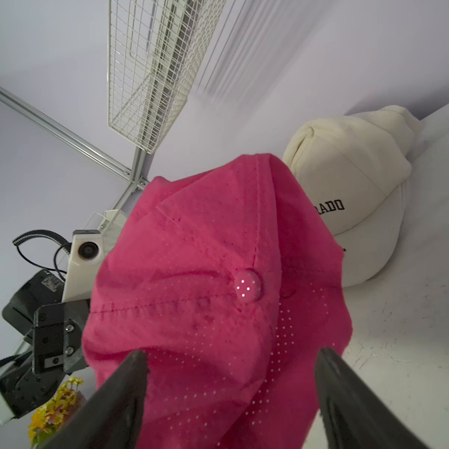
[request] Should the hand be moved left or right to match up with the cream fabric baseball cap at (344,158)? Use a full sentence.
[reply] Relative to the end effector, the cream fabric baseball cap falls on the right.
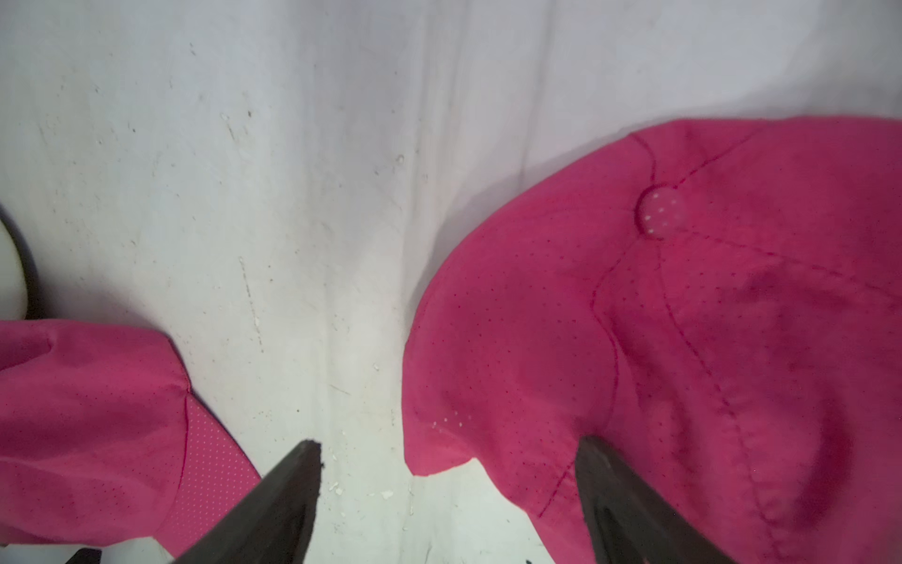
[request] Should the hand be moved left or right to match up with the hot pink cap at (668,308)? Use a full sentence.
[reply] Relative to the end effector, the hot pink cap at (668,308) falls on the right.
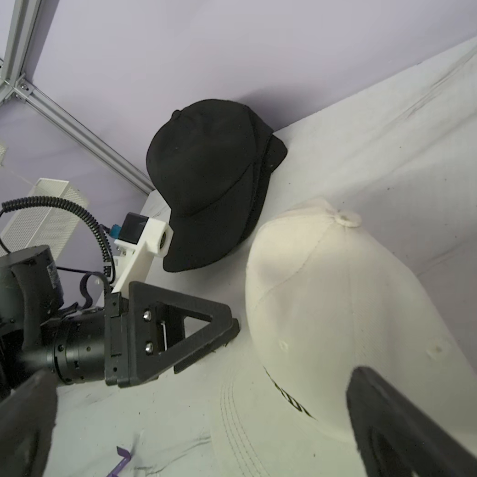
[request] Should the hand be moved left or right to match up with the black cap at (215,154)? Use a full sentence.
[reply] Relative to the end effector, the black cap falls on the right.
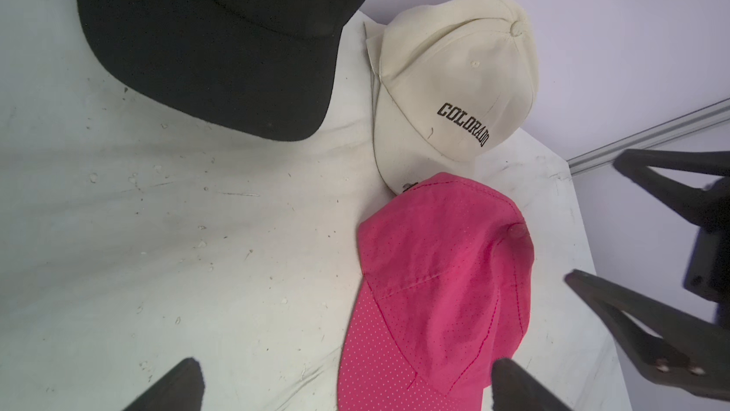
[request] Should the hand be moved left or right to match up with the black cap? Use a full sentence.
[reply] Relative to the end effector, the black cap falls on the left.
